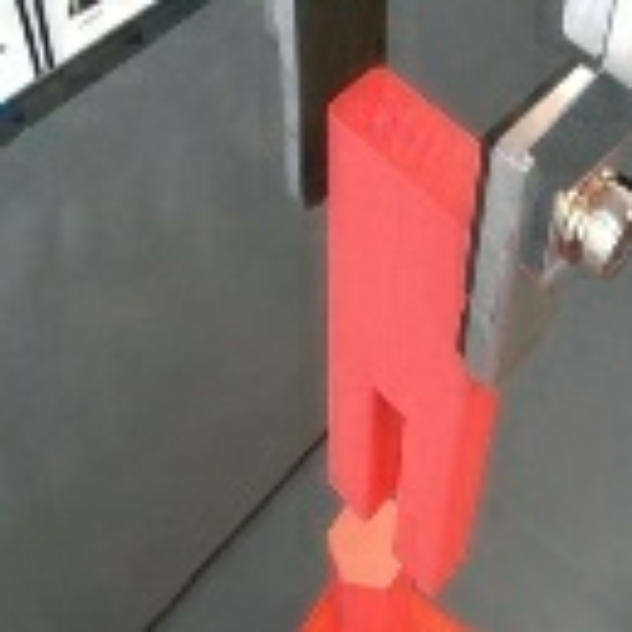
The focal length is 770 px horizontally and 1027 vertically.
the spot at pixel (413,36) minus the spot at pixel (423,389) depth ... 38.9 cm
distance camera to the spot at pixel (134,345) ... 44.1 cm
Euclidean distance the spot at pixel (595,423) to the spot at pixel (134,345) ... 29.6 cm
depth at the spot at pixel (173,595) ... 44.3 cm
depth reading for the spot at pixel (595,423) ... 49.7 cm
